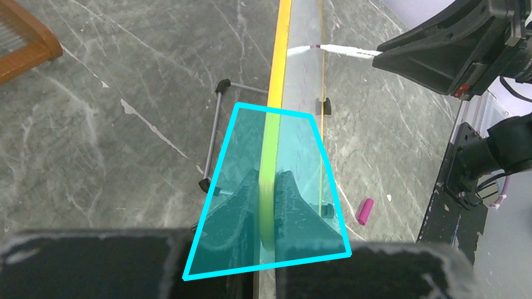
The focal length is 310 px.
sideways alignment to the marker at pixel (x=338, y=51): right by 0.062m
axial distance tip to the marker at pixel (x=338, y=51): 0.209m
